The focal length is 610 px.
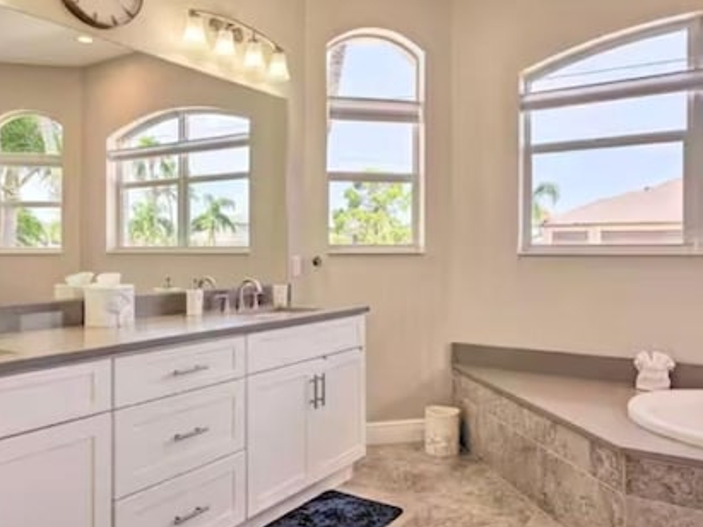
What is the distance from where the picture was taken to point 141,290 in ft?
8.94

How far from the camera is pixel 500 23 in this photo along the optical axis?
3.73 m

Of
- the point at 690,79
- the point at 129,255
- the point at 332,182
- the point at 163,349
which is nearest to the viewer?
the point at 163,349

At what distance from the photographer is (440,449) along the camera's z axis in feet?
11.9

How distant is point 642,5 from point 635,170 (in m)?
0.91

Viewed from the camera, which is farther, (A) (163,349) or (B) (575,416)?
(B) (575,416)

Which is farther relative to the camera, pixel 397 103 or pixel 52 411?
pixel 397 103

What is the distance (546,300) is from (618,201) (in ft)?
2.33

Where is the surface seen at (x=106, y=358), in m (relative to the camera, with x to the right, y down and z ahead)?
(-0.75, 0.29, 1.90)

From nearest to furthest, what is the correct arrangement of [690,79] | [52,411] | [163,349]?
[52,411]
[163,349]
[690,79]

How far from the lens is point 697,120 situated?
3218 mm

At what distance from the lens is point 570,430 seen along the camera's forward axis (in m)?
2.69

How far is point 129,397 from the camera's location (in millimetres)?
1967

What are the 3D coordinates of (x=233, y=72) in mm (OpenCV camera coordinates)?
(-622, -1008, 3160)

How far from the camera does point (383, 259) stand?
3.82 meters

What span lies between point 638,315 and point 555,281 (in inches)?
19.3

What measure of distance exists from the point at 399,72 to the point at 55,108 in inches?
88.0

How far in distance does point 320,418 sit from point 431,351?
1222 millimetres

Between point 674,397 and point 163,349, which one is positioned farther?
point 674,397

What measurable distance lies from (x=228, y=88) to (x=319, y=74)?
769 millimetres

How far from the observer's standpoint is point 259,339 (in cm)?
252

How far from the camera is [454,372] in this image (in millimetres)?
3910

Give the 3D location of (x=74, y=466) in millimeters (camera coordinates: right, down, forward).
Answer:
(-800, 582, 1804)
